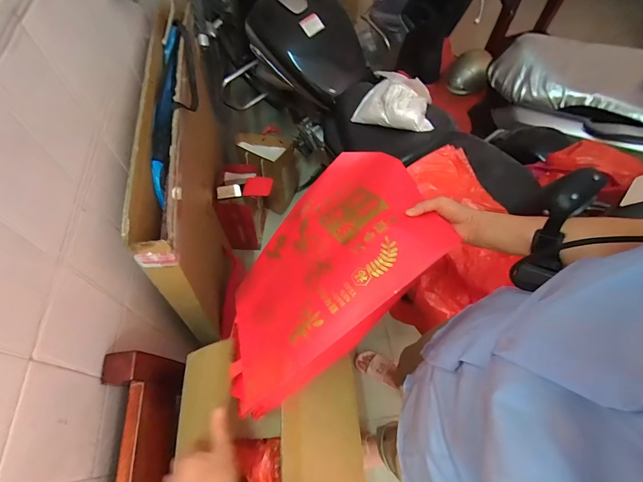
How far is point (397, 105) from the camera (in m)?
1.05
